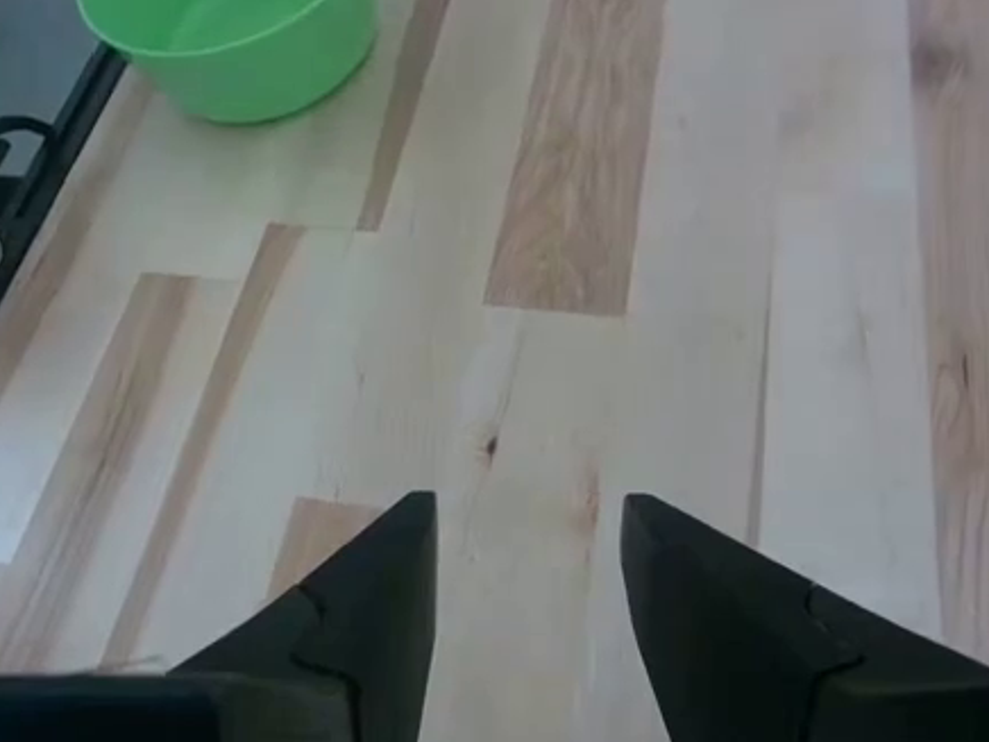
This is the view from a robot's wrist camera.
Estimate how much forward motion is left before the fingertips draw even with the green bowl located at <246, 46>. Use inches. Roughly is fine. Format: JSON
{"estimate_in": 7}
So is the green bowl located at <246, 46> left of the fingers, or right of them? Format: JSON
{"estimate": "left"}
